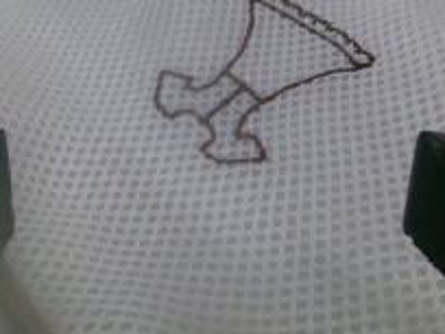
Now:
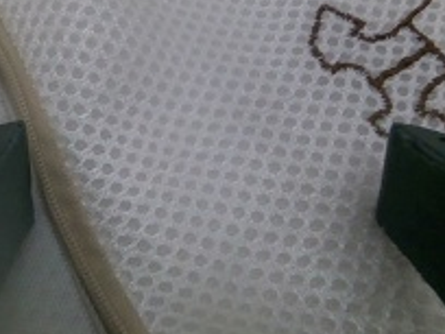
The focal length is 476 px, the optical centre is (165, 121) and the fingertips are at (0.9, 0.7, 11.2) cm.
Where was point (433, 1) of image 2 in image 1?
[244, 52]
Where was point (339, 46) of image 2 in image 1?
[175, 99]
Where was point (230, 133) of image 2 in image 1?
[98, 176]
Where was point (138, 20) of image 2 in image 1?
[24, 99]
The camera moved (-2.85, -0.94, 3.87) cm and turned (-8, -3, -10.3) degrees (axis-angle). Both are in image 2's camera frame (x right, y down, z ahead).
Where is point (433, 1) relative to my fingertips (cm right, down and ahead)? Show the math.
Match in image 1: (244, 52)
Lens distortion: small
Without the rotation = (244, 52) rotated by (8, 3, 10.3) degrees = (290, 0)
Disparity in x = 290 - 433 = -143 px
Pixels from centre = 290 - 165 = 125 px
Depth = (focal length × move right - pixels from centre × move ahead) / disparity = (476 × (-2.85) - 125 × 3.87) / (-143) = (-1356.6 - 483.75) / (-143) = -1840.35 / (-143) = 12.9 cm
Right of the camera = (x - centre x) × depth / focal length = (433 - 165) × 12.9 / 476 = 7.3 cm
Down from the camera = (y - centre y) × depth / focal length = (1 - 121) × 12.9 / 476 = -3.3 cm
Offset = (right, down, depth) - fingertips = (7.3, -3.3, 12.9) - (0.9, 0.7, 11.2) = (6.4, -4.0, 1.7) cm
Would closing now pinch that exact spot? no
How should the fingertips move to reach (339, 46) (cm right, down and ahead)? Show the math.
Match in image 1: (175, 99)
Lens distortion: small
Without the rotation = (175, 99) rotated by (8, 3, 10.3) degrees = (210, 36)
Disparity in x = 210 - 339 = -129 px
Pixels from centre = 210 - 165 = 45 px
Depth = (focal length × move right - pixels from centre × move ahead) / disparity = (476 × (-2.85) - 45 × 3.87) / (-129) = (-1356.6 - 174.15) / (-129) = -1530.75 / (-129) = 11.9 cm
Right of the camera = (x - centre x) × depth / focal length = (339 - 165) × 11.9 / 476 = 4.3 cm
Down from the camera = (y - centre y) × depth / focal length = (46 - 121) × 11.9 / 476 = -1.9 cm
Offset = (right, down, depth) - fingertips = (4.3, -1.9, 11.9) - (0.9, 0.7, 11.2) = (3.4, -2.6, 0.7) cm
Would closing now pinch that exact spot? no
